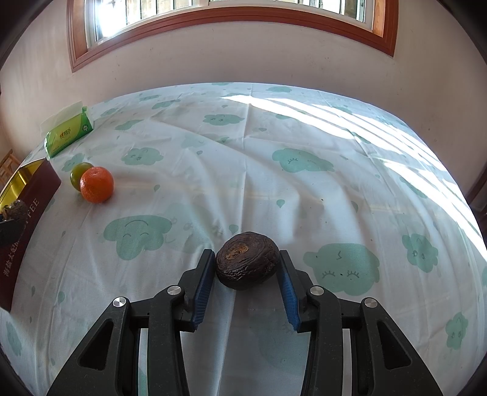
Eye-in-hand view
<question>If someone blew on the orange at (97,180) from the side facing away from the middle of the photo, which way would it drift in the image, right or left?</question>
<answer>Right</answer>
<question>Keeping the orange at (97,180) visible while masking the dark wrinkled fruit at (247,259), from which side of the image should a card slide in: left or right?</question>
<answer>Right</answer>
